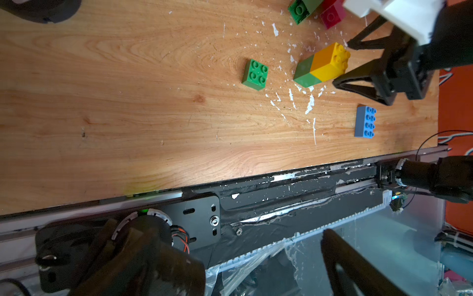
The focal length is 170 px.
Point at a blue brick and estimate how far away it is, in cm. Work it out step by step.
Location: (365, 126)
Edge pixels: (364, 137), (367, 106)
Apparent span = sqrt((367 - 364)**2 + (137 - 106)**2) = 31 px
True span ~ 6.2 cm
Distance = focal length * true span / apparent span = 170 * 6.2 / 31 = 34.0 cm
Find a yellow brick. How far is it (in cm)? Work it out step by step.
Location: (329, 67)
Edge pixels: (322, 49), (337, 76)
Apparent span = sqrt((337 - 322)**2 + (76 - 49)**2) = 31 px
True span ~ 4.4 cm
Distance = focal length * true span / apparent span = 170 * 4.4 / 31 = 24.1 cm
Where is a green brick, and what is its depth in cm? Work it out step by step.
Location: (255, 75)
Edge pixels: (244, 72), (267, 77)
Apparent span = sqrt((267 - 244)**2 + (77 - 72)**2) = 24 px
True span ~ 3.4 cm
Distance = focal length * true span / apparent span = 170 * 3.4 / 24 = 24.1 cm
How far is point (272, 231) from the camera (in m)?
0.292
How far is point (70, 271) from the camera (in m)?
0.185
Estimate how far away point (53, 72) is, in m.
0.175
